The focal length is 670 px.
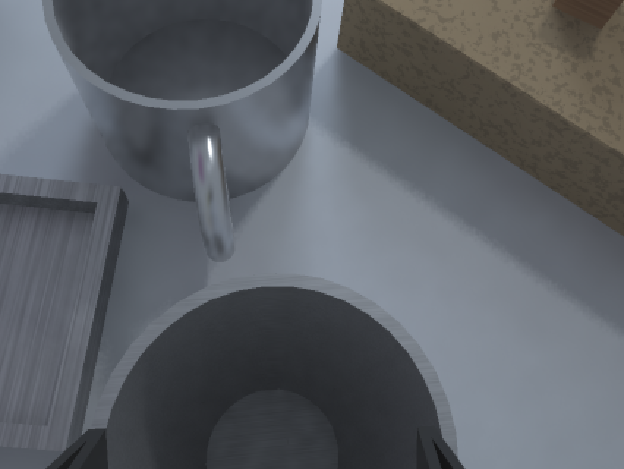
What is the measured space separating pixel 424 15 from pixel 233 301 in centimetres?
15.2

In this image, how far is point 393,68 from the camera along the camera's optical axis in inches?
11.00

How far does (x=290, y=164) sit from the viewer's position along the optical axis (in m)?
0.276

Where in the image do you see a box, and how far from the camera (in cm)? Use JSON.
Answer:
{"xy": [579, 94], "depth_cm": 24.2}

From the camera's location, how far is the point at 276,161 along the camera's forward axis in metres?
0.260

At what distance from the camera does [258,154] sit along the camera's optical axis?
24.2 cm

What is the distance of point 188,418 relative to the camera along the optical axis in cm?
19.8

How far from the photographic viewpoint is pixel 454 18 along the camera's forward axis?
9.84 inches

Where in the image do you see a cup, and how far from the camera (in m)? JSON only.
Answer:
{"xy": [268, 425], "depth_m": 0.239}

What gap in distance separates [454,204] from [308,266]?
0.217 ft

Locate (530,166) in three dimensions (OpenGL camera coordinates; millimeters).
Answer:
(91, 28, -274)

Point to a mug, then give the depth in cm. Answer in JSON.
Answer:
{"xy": [189, 34], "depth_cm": 28.8}

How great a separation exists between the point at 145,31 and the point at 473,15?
137 mm

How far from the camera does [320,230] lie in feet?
0.877

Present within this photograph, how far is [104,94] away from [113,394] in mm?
99

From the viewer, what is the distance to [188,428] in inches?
7.96

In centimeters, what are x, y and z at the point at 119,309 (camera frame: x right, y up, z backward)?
(-7.2, -2.8, -25.3)
